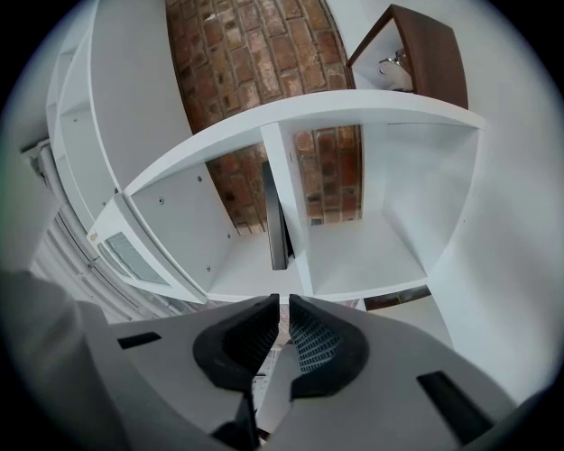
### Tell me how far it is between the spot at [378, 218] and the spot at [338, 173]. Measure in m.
0.179

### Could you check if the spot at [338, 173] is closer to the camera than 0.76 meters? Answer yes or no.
yes

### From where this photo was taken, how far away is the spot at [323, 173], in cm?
39.0

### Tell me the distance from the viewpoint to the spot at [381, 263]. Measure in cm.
23.4

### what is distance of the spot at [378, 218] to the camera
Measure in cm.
34.7

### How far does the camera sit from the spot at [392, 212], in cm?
29.2

